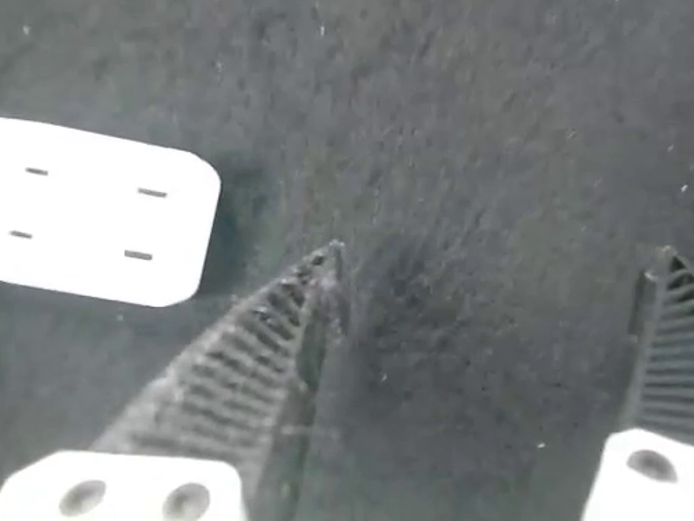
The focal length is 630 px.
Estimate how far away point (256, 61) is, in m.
0.145
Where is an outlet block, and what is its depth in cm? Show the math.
Position in the image: (82, 210)
Endpoints: (71, 294), (98, 134)
Apparent size = sqrt((98 - 71)**2 + (294 - 134)**2) = 162 px
Real size ~ 3.1 cm
Distance from the camera = focal length * real size / apparent size = 630 * 3.1 / 162 = 12.1 cm
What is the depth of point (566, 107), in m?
0.154
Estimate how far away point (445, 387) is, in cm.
14.1
